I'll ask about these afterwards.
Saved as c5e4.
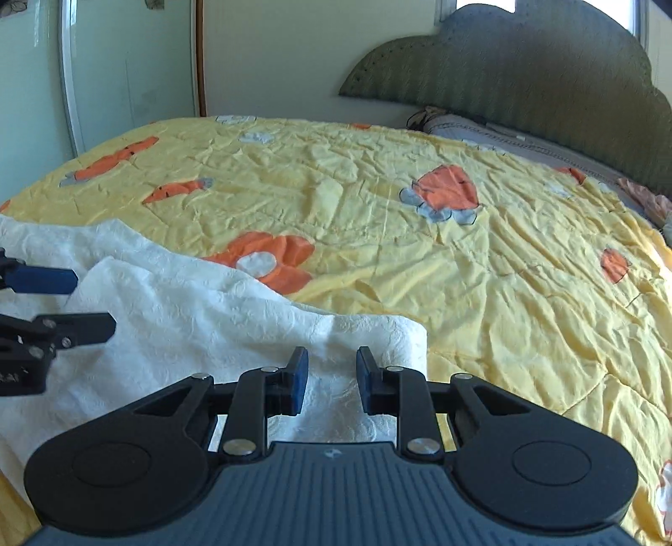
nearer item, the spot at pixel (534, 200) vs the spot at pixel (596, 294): the spot at pixel (596, 294)
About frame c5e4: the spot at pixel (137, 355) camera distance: 16cm
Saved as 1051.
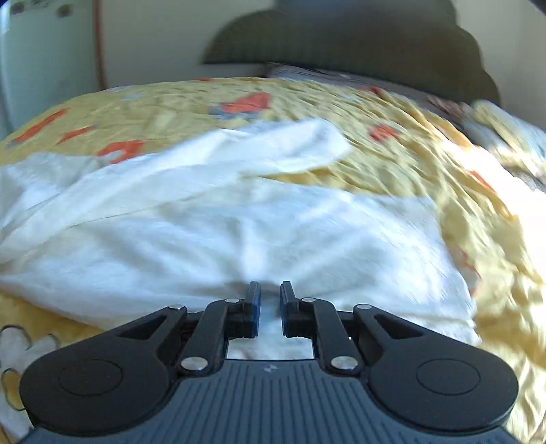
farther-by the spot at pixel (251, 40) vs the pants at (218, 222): 95cm
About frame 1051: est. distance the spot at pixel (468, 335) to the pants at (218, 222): 19cm
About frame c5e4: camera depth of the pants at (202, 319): 18cm
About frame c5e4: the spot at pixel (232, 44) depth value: 115cm
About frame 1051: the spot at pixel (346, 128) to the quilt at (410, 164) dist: 14cm
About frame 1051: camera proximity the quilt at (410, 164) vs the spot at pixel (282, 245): the spot at pixel (282, 245)
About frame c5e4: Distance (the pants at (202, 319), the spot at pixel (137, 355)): 5cm
